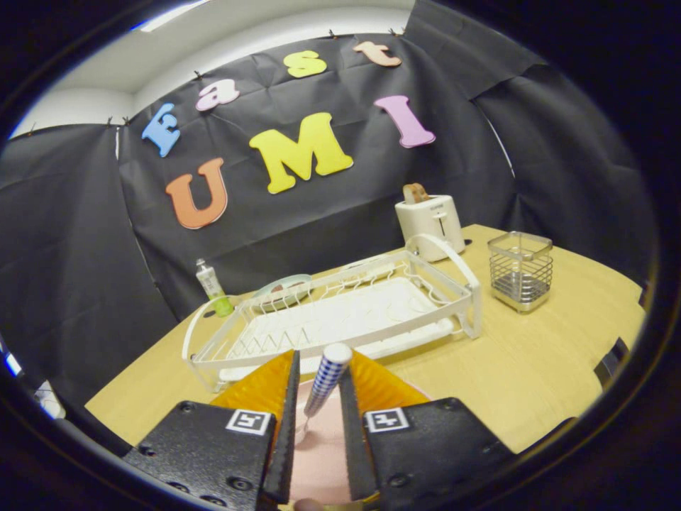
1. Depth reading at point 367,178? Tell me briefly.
Point 367,178 is at a depth of 79.0 centimetres.
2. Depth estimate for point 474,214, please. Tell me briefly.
Point 474,214 is at a depth of 81.1 centimetres.
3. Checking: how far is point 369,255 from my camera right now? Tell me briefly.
Measured from the camera, point 369,255 is 84.5 centimetres away.
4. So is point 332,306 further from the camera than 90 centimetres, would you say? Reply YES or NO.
NO
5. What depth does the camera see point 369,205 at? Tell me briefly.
The camera is separated from point 369,205 by 81.1 centimetres.
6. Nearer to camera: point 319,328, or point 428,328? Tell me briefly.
Between point 319,328 and point 428,328, the lens is nearest to point 428,328.
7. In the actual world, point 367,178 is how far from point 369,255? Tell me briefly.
Between point 367,178 and point 369,255, the distance is 32.5 centimetres.
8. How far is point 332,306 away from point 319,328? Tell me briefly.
The actual distance between point 332,306 and point 319,328 is close to 7.2 centimetres.
